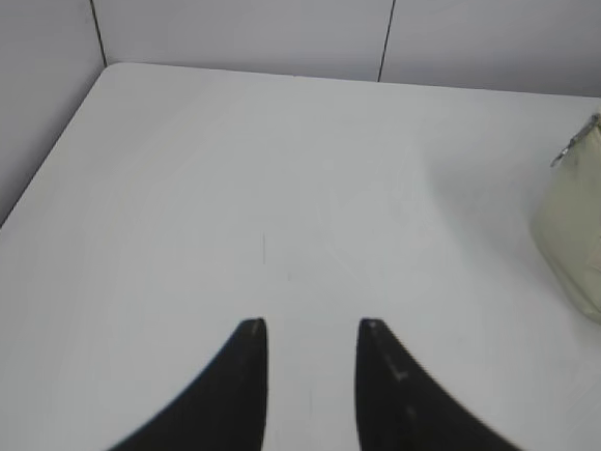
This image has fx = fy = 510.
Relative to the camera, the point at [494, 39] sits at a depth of 67.2 centimeters.
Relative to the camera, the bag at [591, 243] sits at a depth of 40.3 centimeters.
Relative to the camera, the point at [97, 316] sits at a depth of 38.7 centimeters.
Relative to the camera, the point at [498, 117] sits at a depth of 62.1 centimeters.
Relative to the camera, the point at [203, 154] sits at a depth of 53.0 centimeters.
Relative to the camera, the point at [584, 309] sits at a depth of 42.2 centimeters.
